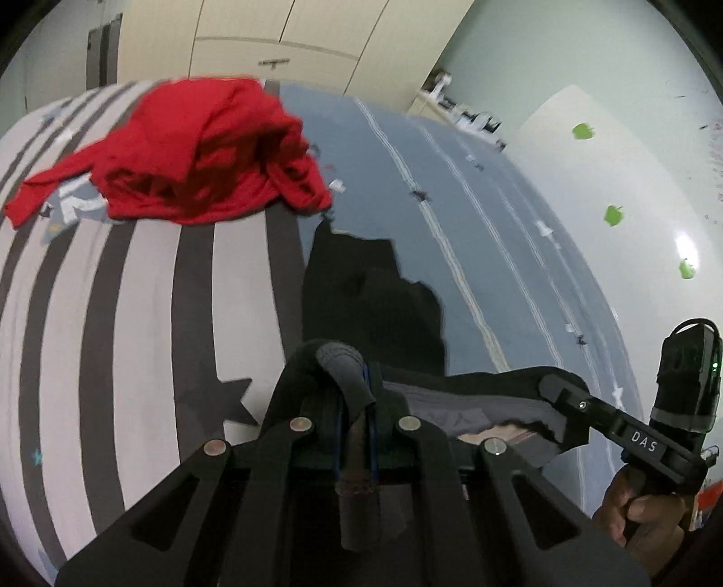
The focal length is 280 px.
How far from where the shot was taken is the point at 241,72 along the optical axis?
849mm

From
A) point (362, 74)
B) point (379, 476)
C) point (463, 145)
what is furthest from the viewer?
point (362, 74)

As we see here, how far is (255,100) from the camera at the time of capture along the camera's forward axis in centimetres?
21.7

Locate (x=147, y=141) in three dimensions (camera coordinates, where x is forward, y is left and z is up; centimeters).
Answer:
(18.4, 20.6, 15.0)

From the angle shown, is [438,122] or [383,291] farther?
[438,122]

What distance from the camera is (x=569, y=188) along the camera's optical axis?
30.40 inches

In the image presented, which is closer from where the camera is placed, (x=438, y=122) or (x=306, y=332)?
(x=306, y=332)

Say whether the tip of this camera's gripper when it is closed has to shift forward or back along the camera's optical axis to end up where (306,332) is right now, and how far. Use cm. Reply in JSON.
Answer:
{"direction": "forward", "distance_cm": 11.7}

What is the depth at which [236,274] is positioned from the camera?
0.824ft

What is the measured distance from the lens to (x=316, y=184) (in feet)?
1.077

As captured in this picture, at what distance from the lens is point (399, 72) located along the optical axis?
104.2 centimetres

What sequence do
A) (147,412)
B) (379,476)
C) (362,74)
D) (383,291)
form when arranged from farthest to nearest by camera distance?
(362,74), (383,291), (147,412), (379,476)

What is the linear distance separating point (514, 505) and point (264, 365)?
20.9 cm

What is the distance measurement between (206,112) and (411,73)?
52.92 inches

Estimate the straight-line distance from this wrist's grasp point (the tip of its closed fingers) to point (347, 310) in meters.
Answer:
0.139

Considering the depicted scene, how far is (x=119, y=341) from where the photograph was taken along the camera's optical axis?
0.562 feet

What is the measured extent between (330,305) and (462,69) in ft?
6.002

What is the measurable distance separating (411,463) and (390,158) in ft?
1.770

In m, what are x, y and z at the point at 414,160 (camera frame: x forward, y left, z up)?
(0.532, -0.124, 0.279)

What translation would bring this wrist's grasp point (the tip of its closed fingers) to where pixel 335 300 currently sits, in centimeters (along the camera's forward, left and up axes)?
(14.1, 2.0, 2.7)

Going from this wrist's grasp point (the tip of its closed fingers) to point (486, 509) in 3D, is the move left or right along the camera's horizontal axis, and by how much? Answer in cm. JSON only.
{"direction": "right", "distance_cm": 3.3}

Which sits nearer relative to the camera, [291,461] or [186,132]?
[291,461]

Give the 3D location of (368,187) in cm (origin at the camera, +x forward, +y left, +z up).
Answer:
(41.6, -2.1, 16.7)

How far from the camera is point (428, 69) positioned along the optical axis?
1.038m

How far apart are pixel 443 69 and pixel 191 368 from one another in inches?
82.32

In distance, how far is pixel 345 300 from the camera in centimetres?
27.4

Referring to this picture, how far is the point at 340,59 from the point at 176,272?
49.95 inches
